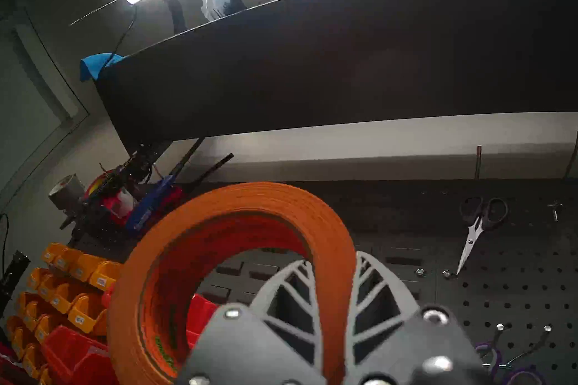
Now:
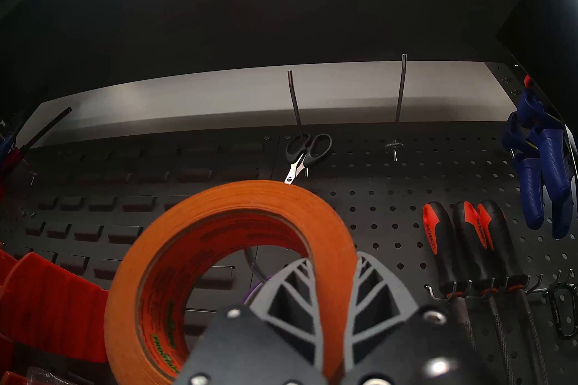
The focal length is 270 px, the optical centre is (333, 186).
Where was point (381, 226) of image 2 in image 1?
[549, 287]
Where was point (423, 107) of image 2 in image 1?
[560, 155]
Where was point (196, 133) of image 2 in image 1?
[355, 184]
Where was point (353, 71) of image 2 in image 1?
[481, 115]
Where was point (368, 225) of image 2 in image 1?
[538, 285]
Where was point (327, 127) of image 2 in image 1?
[482, 183]
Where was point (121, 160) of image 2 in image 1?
hidden
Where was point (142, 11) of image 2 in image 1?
[300, 71]
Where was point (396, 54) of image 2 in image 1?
[538, 106]
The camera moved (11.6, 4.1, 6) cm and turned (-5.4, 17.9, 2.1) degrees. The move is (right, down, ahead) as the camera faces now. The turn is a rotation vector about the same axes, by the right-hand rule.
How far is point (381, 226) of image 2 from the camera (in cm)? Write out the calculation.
Same point in image 1: (549, 287)
Lens distortion: too large to triangulate
Depth by eye: about 32.6 cm
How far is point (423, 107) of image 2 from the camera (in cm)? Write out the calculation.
Same point in image 1: (560, 155)
Lens distortion: too large to triangulate
Depth by eye: about 65.1 cm
